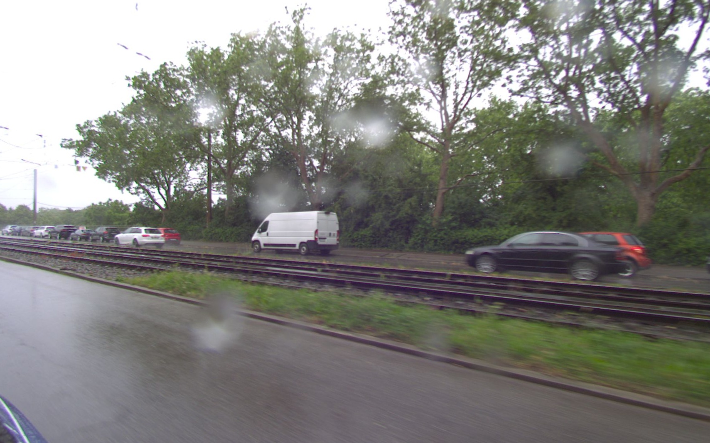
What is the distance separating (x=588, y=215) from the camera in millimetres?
22835

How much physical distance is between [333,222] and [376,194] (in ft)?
20.8

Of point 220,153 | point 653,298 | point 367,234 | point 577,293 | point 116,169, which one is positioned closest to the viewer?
point 653,298

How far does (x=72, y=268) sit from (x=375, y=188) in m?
19.5

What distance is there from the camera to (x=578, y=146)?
22931 mm

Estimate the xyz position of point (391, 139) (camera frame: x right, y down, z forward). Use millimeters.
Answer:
(3702, -8008, 41821)

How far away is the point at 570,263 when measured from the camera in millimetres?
12193

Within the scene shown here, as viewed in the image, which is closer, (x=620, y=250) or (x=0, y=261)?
(x=620, y=250)

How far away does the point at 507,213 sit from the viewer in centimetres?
2482

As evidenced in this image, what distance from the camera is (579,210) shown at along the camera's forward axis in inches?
853

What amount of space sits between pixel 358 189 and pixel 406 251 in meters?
6.30

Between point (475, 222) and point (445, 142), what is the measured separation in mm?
5664

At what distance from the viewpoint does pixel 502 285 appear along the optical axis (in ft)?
34.2

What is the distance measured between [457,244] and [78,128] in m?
40.8

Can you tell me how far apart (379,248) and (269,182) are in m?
11.5

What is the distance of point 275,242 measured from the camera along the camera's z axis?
24588mm

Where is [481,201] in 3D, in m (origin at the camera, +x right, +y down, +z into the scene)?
(7.69, -1.18, 25.59)

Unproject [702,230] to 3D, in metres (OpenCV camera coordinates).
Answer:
(15.77, 0.38, 19.41)

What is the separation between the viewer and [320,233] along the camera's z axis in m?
23.0

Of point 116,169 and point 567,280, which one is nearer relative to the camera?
point 567,280

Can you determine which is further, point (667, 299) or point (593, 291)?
point (667, 299)

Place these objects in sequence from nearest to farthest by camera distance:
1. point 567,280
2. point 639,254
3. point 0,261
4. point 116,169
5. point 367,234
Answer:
point 567,280
point 639,254
point 0,261
point 367,234
point 116,169

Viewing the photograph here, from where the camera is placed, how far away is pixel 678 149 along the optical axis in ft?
78.9
